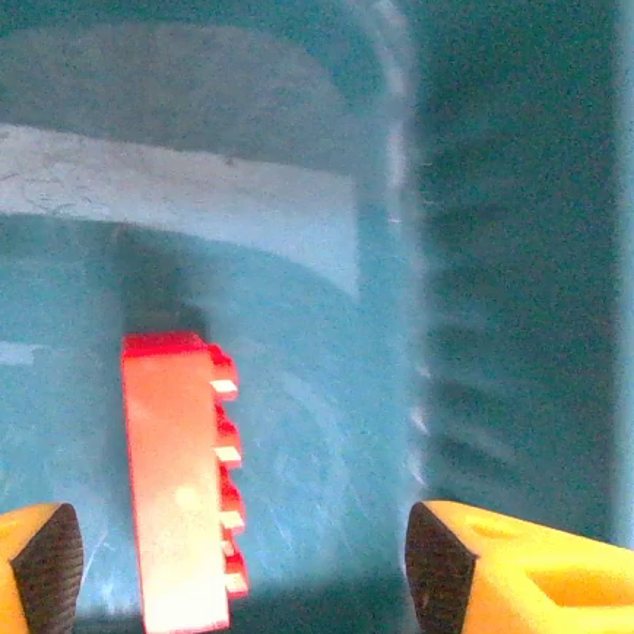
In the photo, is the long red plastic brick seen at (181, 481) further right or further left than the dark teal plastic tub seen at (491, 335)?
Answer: Left
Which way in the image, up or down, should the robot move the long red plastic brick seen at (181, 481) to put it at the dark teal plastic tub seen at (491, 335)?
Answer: Up
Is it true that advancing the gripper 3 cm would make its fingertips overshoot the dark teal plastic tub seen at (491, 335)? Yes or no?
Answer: No
